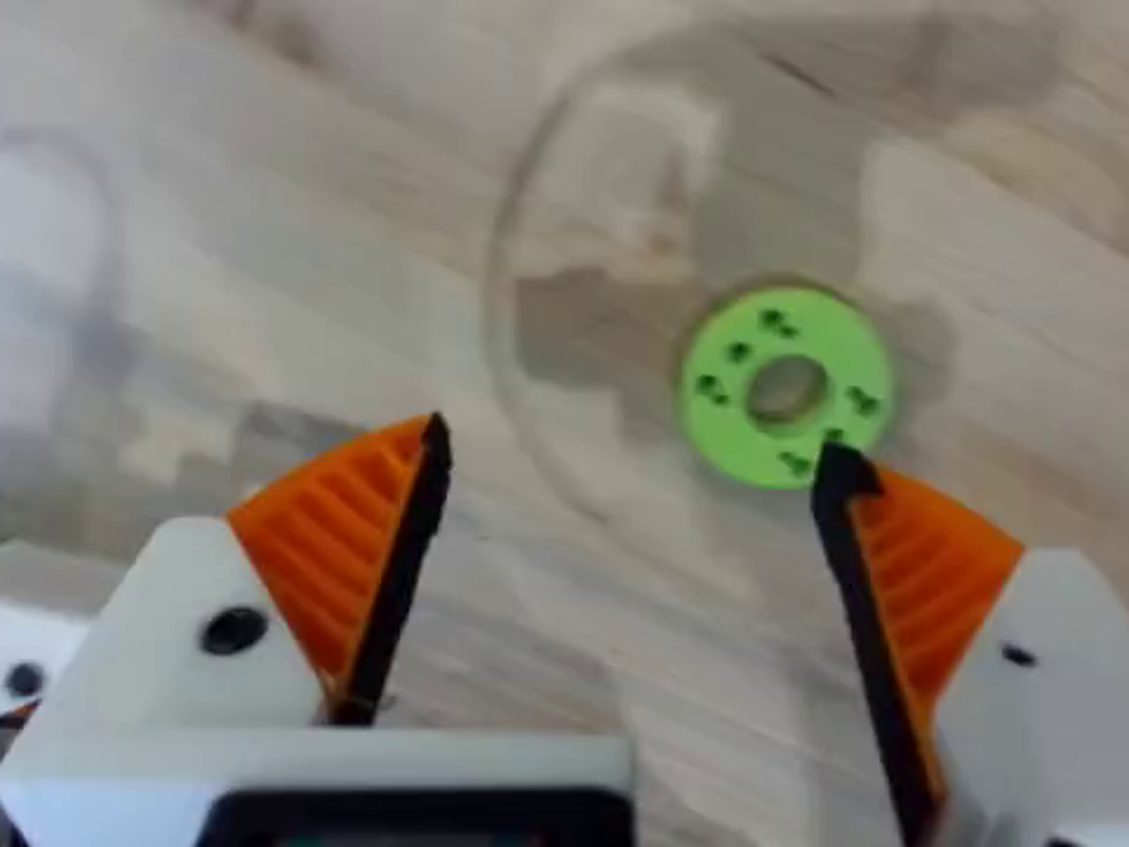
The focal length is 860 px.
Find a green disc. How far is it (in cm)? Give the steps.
Pixel: (786, 325)
Opposite edges: (692, 439), (873, 329)
Span in pixels = √((873 - 692)² + (439 - 329)²) = 212 px
Physical span ≈ 8.8 cm
Distance from the camera = focal length · physical span / span in pixels = 860 · 8.8 / 212 = 35.7 cm
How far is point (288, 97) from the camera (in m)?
0.357
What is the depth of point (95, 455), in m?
0.415
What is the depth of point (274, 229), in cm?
37.5
